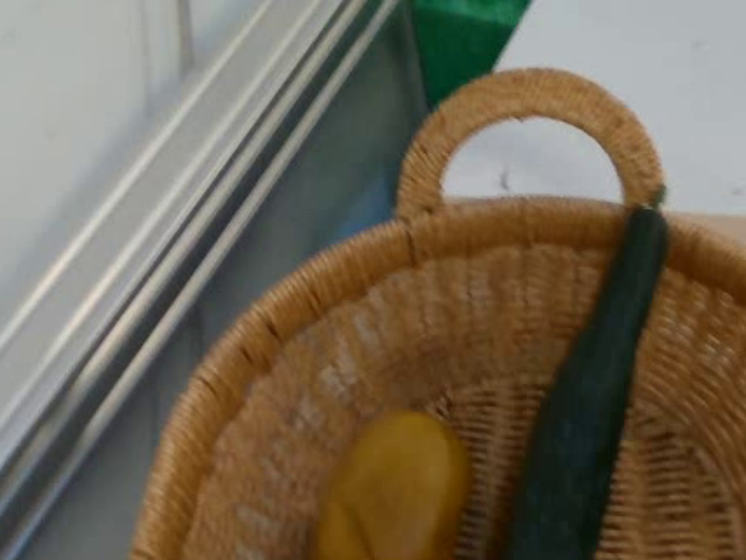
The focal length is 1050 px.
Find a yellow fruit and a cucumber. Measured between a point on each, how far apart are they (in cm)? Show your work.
Yellow fruit: pixel (380, 548), depth ≈ 37.2 cm
Cucumber: pixel (579, 426), depth ≈ 37.6 cm
Difference across the image ≈ 8.3 cm
Depth difference = 37.6 - 37.2 = 0.4 cm
Straight-line distance = sqrt(difference across the image^2 + depth difference^2) = sqrt(8.3^2 + 0.4^2) = 8.3 cm
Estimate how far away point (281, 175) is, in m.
0.667
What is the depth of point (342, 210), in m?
0.869
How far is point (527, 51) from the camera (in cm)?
62.2
